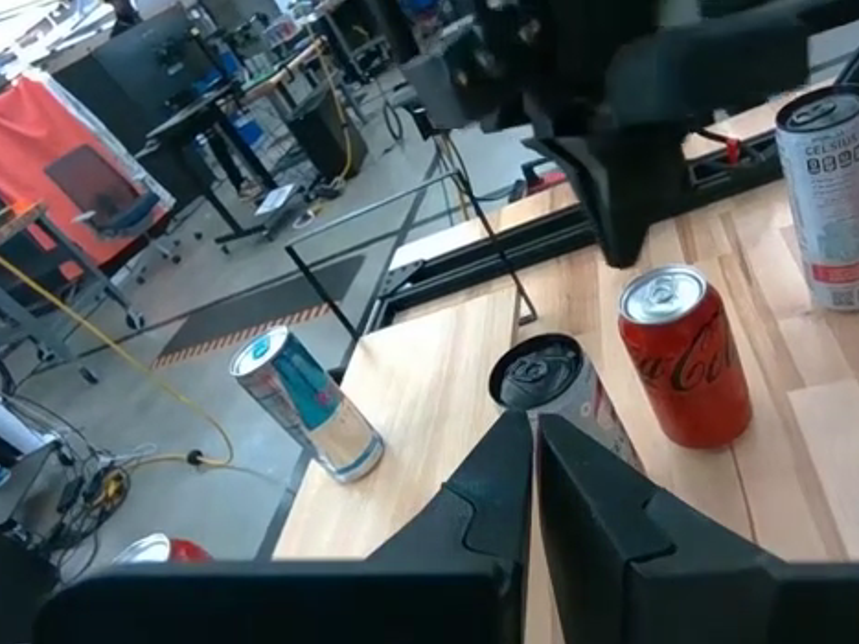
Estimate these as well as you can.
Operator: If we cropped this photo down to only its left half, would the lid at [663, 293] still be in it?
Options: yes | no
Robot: no
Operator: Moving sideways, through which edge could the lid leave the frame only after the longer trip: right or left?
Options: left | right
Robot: left
